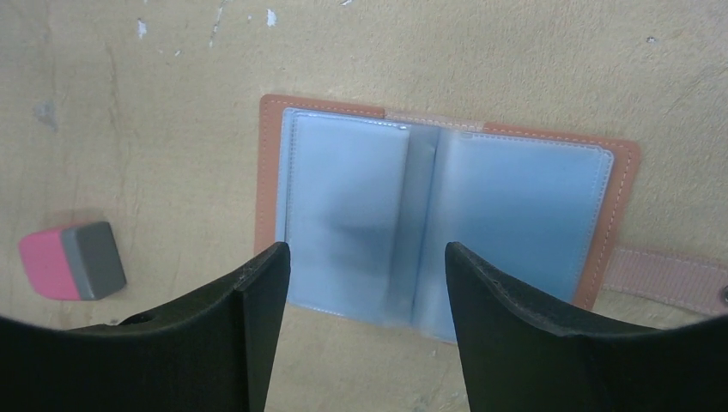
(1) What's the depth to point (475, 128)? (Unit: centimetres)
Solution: About 15.5cm.
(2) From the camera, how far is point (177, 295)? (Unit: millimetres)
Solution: About 220mm.
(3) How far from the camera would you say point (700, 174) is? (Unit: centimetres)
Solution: About 14.1cm.
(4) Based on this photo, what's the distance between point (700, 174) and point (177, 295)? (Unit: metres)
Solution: About 0.262m.
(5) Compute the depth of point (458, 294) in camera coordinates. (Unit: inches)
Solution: About 5.1in.
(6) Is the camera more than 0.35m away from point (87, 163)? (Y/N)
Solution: N.
